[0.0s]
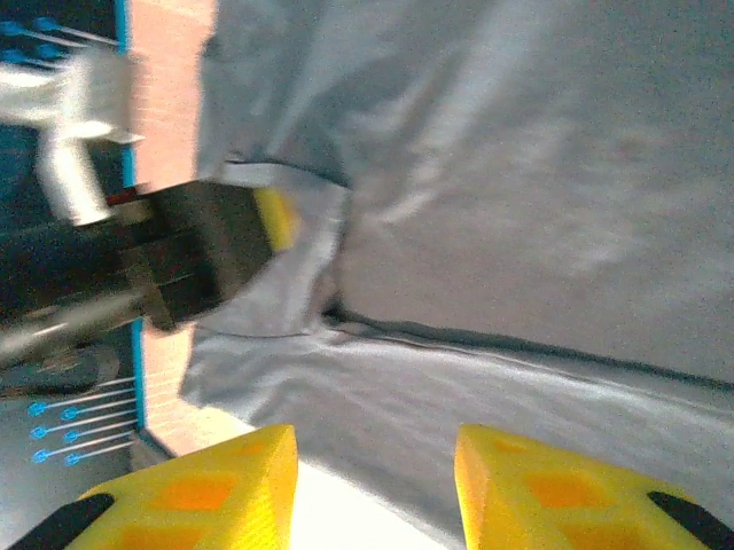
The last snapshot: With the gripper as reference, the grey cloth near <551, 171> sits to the right.
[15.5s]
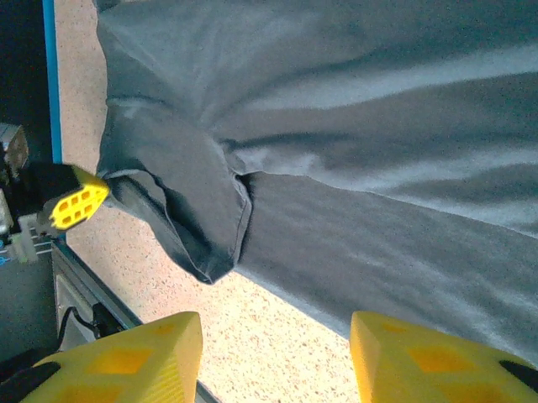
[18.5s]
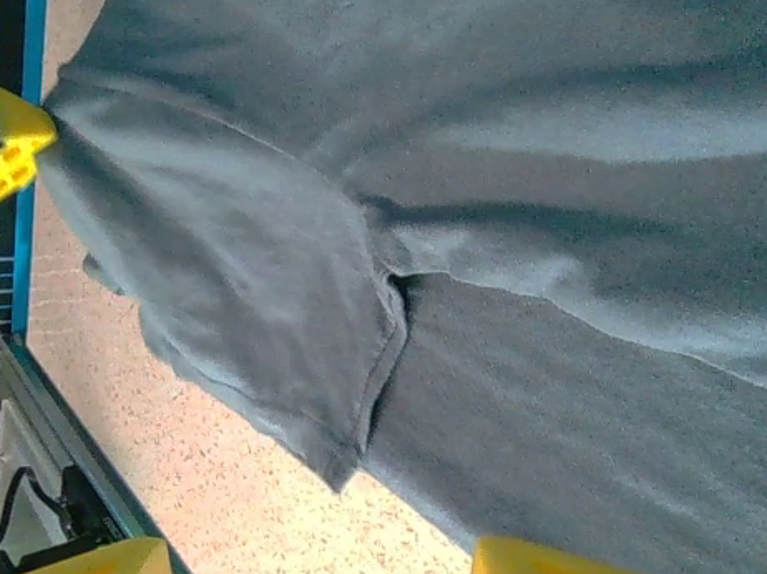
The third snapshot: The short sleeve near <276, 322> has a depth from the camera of 32 centimeters.
